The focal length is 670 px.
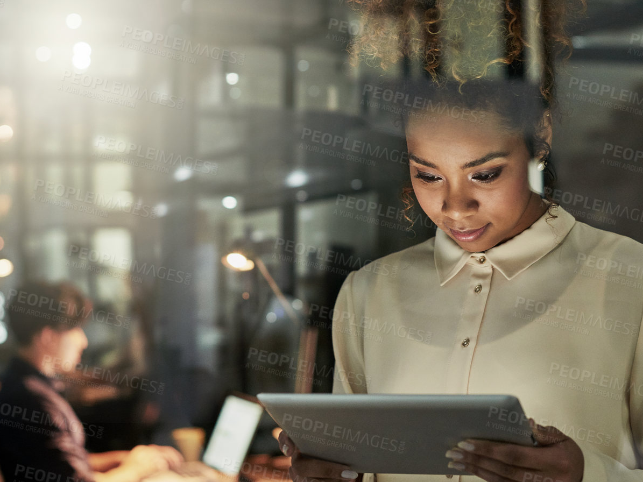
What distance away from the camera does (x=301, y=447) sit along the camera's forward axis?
47.1 inches

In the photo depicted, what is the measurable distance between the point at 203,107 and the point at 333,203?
105 centimetres

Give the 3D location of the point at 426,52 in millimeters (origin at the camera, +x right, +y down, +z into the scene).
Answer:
(222, -398, 1437)

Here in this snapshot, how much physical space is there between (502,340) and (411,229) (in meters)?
0.33

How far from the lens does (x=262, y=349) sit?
2.64 metres

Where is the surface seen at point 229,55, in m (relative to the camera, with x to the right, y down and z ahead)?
(-0.36, -0.72, 2.64)

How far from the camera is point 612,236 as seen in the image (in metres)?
1.30

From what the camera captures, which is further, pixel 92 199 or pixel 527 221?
pixel 92 199

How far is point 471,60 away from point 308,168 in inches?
42.3

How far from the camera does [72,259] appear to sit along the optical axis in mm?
3719

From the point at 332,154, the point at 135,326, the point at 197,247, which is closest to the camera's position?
the point at 332,154

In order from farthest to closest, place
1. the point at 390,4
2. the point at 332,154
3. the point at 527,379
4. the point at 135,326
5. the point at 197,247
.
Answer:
the point at 135,326
the point at 197,247
the point at 332,154
the point at 390,4
the point at 527,379

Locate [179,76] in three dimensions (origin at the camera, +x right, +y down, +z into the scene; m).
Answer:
(-0.60, -0.70, 2.92)

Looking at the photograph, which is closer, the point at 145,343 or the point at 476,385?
the point at 476,385

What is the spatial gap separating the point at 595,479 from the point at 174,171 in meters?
2.82

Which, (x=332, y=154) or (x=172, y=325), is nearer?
(x=332, y=154)

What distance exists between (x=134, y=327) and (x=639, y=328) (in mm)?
2905

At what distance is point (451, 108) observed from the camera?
4.45 ft

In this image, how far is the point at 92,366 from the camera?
3.59 m

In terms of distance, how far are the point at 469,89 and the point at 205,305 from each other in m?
1.89

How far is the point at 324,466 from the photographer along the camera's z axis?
122 centimetres

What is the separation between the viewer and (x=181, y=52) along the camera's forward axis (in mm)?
2876

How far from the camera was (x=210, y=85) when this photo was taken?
2.82 m
